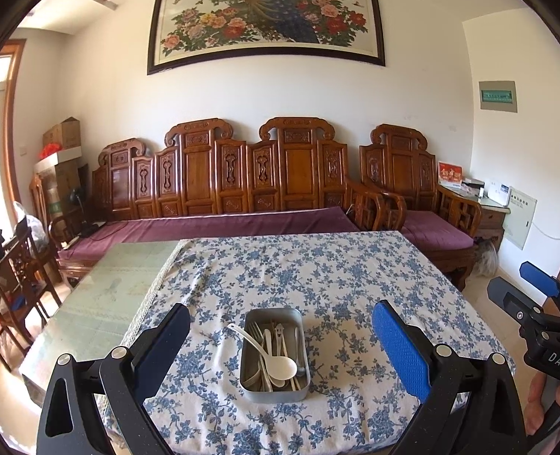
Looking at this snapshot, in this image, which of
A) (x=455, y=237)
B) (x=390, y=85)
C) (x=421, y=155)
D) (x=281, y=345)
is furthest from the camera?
(x=421, y=155)

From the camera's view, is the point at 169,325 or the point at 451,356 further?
the point at 169,325

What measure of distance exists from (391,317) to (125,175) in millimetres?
1940

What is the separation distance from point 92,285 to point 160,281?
308mm

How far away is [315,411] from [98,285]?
0.789 metres

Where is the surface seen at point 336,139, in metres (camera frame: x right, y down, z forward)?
(0.401, -0.637, 1.520)

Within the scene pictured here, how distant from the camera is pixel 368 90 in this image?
137.3 cm

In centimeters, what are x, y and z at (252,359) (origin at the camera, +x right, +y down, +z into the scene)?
(-5.7, 27.1, 40.9)

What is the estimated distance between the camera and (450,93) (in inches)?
52.12

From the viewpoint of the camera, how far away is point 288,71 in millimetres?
1331

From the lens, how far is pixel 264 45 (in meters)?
1.225

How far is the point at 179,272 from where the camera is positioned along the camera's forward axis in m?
0.705

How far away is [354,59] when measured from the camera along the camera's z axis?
1.266 m

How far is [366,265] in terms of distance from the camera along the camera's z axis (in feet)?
2.354

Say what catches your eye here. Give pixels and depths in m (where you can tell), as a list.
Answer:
- white spoon (282,365): 0.370 m
- tablecloth (319,277): 0.676 m
- grey metal tin (277,393): 0.297 m
- glass-topped table (108,295)

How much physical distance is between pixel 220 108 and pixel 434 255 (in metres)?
1.655

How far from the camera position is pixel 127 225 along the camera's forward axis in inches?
55.06

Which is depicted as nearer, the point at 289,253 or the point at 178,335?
the point at 178,335
